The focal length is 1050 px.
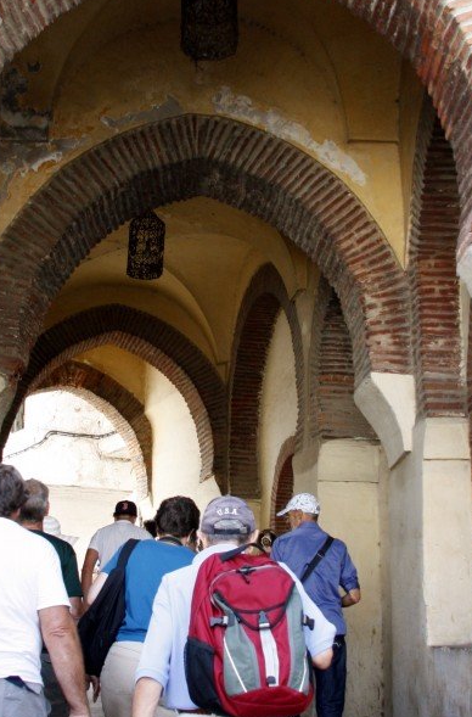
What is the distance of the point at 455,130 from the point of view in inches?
196

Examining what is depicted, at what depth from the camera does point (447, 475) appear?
6.35 meters

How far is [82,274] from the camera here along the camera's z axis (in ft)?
41.3

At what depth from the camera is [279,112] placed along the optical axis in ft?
23.5

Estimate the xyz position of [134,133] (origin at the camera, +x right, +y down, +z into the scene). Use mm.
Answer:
(-691, -1529, 7134)

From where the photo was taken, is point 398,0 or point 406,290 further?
point 406,290

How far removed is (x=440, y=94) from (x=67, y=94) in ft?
9.68

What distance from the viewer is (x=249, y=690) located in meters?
2.58

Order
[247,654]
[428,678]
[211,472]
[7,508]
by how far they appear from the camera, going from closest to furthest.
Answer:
1. [247,654]
2. [7,508]
3. [428,678]
4. [211,472]

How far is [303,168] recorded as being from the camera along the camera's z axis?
705cm

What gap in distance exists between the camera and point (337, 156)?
7040mm

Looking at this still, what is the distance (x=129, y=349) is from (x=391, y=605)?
6.41 meters

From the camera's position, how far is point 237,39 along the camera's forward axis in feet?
23.2

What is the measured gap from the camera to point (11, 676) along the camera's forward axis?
306 centimetres

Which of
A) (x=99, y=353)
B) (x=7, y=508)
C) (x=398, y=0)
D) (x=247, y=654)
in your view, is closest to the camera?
(x=247, y=654)

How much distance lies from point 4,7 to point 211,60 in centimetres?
250

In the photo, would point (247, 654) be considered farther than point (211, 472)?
No

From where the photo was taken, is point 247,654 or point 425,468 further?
point 425,468

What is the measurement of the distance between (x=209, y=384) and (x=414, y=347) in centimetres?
652

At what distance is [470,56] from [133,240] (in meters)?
5.18

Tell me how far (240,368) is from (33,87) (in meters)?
5.93

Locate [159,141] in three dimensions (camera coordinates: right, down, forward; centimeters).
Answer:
(-52, -149, 721)

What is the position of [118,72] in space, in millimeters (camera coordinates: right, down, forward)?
(-800, -1946, 7150)
